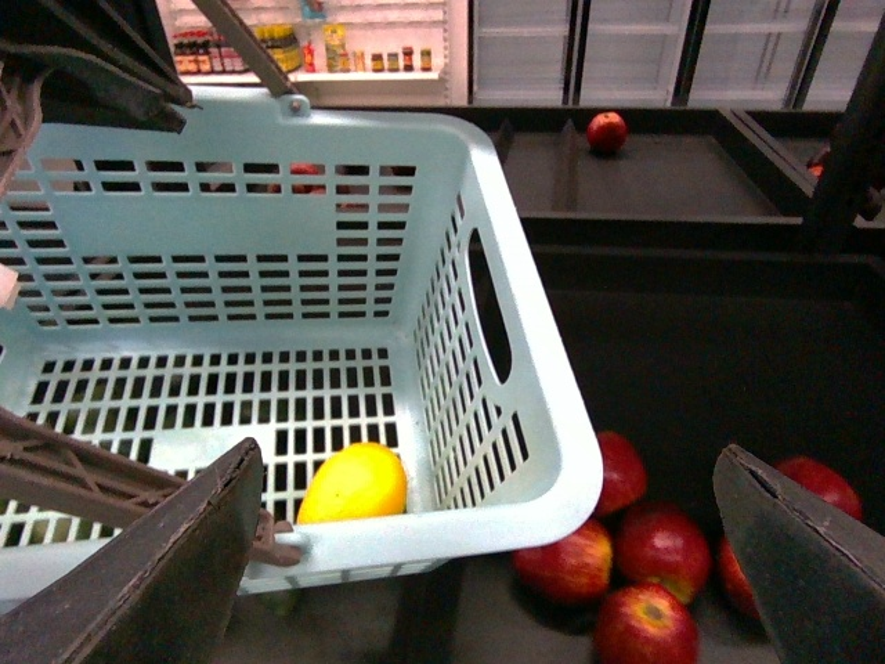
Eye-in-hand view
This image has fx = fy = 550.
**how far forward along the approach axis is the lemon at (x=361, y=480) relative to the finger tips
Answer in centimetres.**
About 17.5 cm

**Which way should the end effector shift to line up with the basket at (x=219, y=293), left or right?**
Left

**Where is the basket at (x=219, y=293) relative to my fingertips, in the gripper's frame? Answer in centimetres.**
Left by 18.4 cm, down by 11.5 cm and forward by 31.2 cm

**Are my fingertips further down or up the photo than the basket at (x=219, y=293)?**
Down

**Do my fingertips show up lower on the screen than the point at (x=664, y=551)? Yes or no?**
No

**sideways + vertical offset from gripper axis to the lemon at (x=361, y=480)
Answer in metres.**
Left by 0.059 m and down by 0.177 m

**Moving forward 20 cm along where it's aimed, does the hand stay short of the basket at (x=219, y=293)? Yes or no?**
Yes

